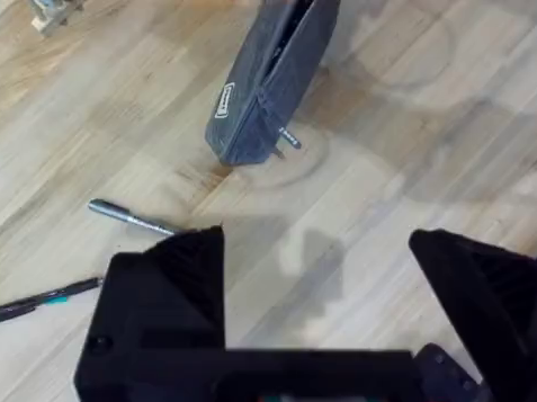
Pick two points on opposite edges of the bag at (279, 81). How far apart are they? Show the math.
Real size ≈ 8.4 cm
Endpoints: (232, 68), (306, 89)
Size in the image = √((306 - 232)² + (89 - 68)²) = 77 px
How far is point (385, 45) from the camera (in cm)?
48.8
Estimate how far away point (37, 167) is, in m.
0.46
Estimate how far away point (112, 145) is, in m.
0.46
